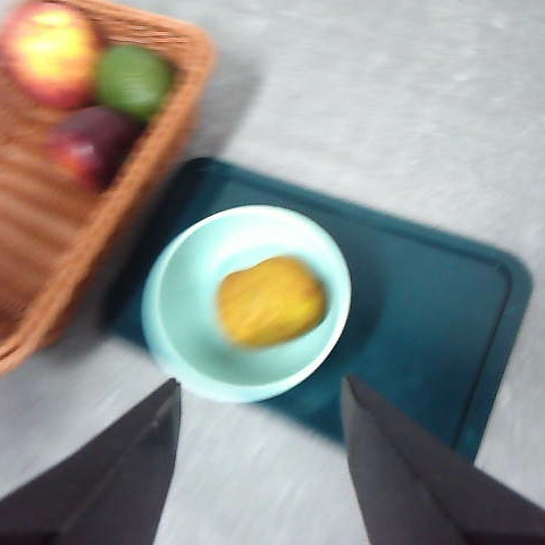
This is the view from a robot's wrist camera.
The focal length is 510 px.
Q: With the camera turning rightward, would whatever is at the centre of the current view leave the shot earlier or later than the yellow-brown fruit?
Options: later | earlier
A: later
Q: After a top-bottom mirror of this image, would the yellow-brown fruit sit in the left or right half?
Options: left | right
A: left
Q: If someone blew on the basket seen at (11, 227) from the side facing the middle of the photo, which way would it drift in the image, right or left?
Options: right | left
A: left
